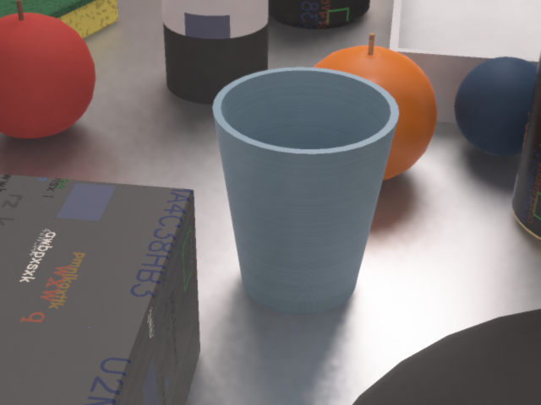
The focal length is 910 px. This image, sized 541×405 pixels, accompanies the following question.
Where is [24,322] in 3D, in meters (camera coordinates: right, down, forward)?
(-0.067, 0.033, 0.245)

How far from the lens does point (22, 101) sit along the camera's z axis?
1.448 ft

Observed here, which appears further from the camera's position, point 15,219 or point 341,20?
point 341,20

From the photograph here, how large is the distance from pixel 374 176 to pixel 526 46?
29.1 cm

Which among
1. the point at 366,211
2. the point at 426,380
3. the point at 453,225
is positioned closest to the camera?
the point at 426,380

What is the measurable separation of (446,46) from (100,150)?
23.9cm

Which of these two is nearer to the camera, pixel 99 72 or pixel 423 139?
pixel 423 139

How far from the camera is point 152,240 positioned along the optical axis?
27.7cm

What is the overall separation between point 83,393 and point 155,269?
0.169 feet

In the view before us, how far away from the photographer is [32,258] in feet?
0.882

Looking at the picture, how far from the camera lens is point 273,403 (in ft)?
1.056

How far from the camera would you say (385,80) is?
1.342 ft

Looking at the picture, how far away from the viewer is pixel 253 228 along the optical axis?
0.341m

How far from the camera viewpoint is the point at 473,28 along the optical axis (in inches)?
23.72

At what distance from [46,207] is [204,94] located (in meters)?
0.230

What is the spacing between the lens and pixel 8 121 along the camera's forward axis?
0.450 metres

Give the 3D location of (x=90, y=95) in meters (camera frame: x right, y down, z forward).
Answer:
(-0.093, -0.055, 0.469)
